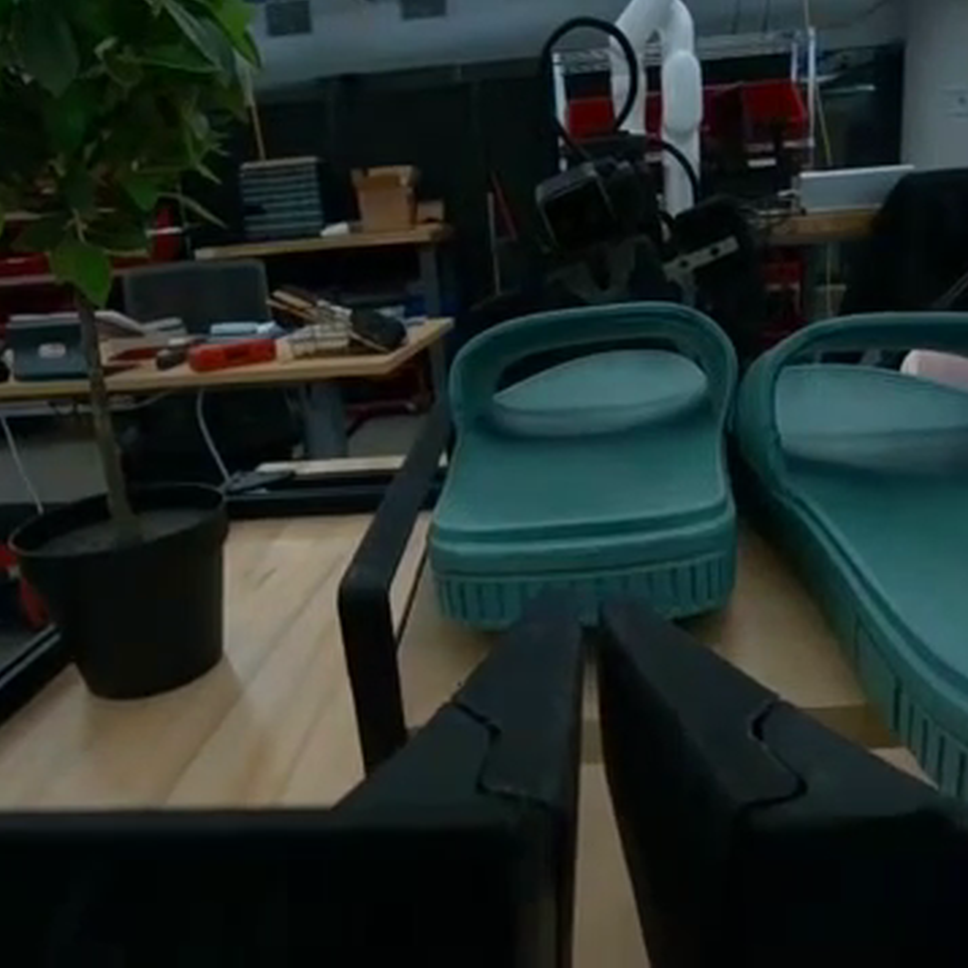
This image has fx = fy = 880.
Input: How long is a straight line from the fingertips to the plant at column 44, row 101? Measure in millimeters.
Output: Approximately 423 mm.
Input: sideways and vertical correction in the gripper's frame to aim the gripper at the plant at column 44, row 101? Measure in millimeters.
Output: You'd move 229 mm left and 86 mm up.
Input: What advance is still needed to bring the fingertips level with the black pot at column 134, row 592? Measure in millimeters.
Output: Around 343 mm forward.
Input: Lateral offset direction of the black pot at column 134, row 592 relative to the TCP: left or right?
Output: Looks like left.
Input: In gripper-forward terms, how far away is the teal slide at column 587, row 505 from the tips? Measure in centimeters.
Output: Looks like 10.2 cm.
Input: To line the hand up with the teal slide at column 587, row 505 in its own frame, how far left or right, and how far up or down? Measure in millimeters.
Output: Go 8 mm right and 21 mm down.
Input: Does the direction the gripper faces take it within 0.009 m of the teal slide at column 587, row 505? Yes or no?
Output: no
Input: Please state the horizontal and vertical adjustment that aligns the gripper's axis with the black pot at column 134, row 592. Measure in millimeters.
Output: Go 222 mm left and 167 mm down.
